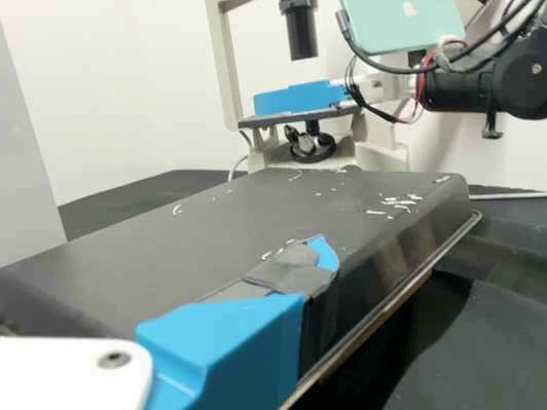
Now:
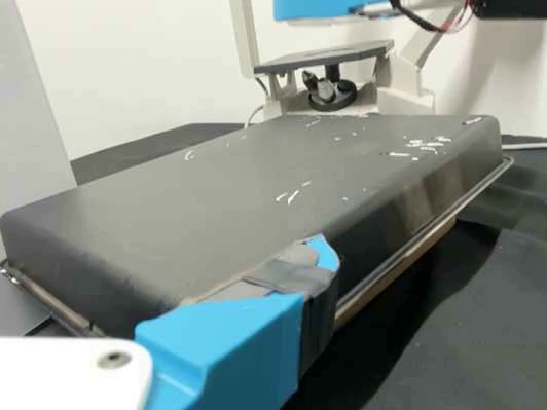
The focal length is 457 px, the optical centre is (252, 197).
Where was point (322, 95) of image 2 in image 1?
[303, 148]
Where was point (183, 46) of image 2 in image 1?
[169, 97]
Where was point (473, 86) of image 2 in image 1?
[443, 140]
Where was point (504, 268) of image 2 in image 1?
[477, 319]
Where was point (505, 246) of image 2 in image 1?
[478, 296]
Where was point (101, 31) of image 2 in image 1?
[89, 83]
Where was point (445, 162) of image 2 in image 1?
[418, 220]
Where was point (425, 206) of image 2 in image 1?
[401, 262]
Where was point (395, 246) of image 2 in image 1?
[374, 302]
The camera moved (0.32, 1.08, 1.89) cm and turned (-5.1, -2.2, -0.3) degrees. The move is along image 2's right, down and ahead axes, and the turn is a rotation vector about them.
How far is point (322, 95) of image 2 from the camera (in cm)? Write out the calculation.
In image 1: (303, 148)
Lens distortion: small
Without the rotation = (303, 148) rotated by (5.1, 2.2, 0.3) degrees = (322, 106)
Disparity in y = 106 - 95 = 11 px
Pixels from centre = 106 - 197 = -91 px
Depth = (focal length * move down - pixels from centre * move ahead) / disparity = (457 * 1.08 - (-91) * 1.89) / 11 = (493.56 - (-171.99)) / 11 = 665.55 / 11 = 60.5 cm
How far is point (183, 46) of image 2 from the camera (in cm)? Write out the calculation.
In image 1: (169, 97)
Lens distortion: small
Without the rotation = (169, 97) rotated by (5.1, 2.2, 0.3) degrees = (186, 54)
Disparity in y = 54 - 46 = 8 px, too small to triangulate
Estimated depth ≈ 109.0 cm
